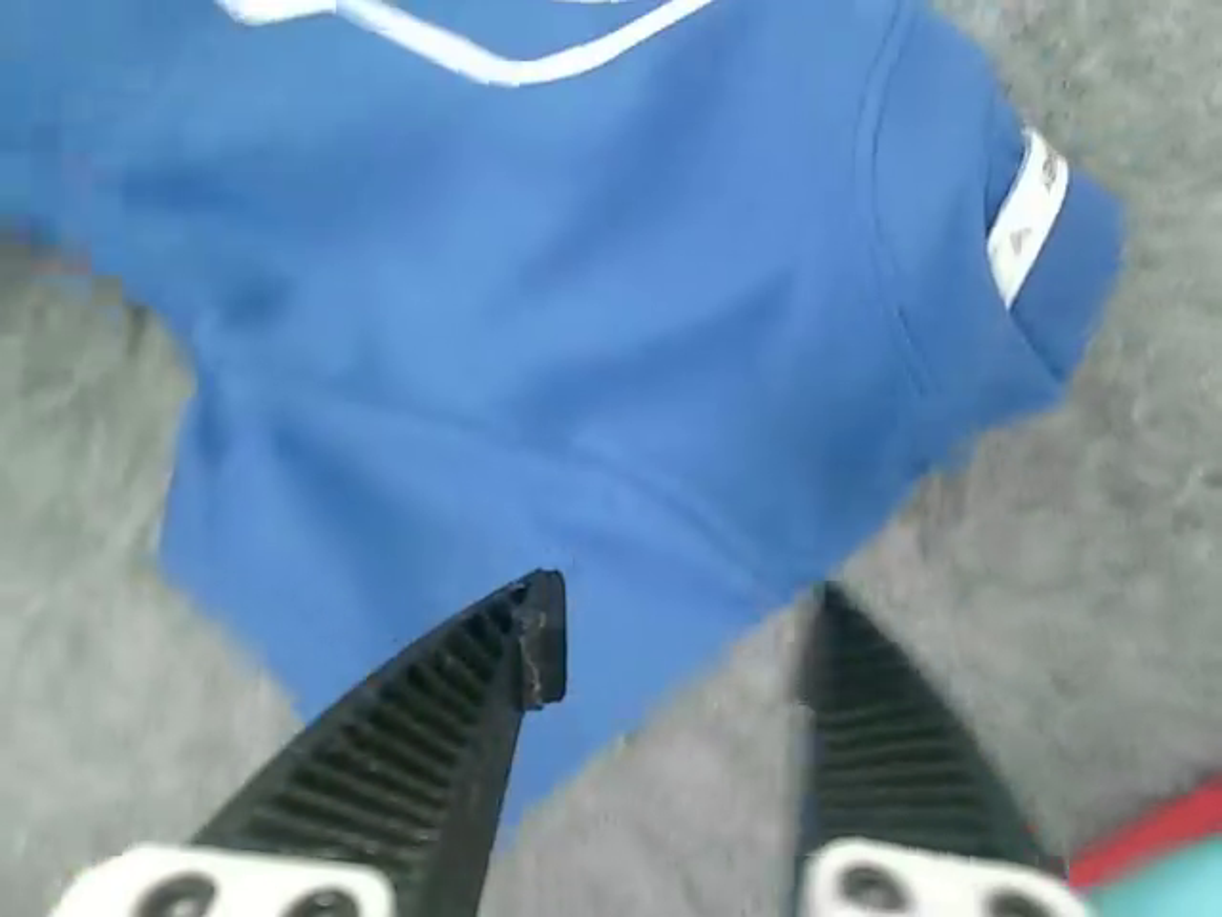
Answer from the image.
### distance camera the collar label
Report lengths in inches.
8

